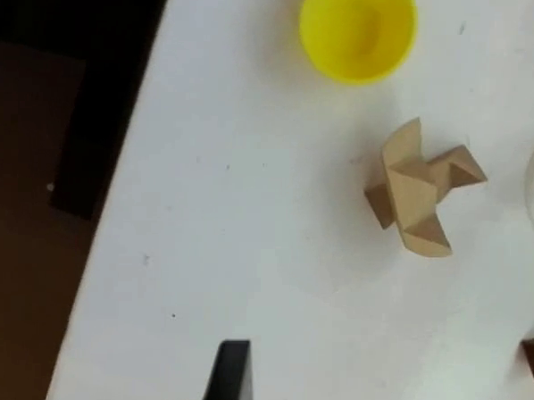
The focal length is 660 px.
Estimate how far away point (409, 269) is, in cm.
39.1
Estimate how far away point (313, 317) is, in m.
0.397
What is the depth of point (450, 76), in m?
0.361
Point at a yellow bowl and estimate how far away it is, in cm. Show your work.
Pixel: (357, 21)
Edge pixels: (298, 22), (417, 22)
Size in pixels = 417 - 298 = 119 px
True size ≈ 5.9 cm
Distance = focal length · true size / size in pixels = 660 · 5.9 / 119 = 32.7 cm
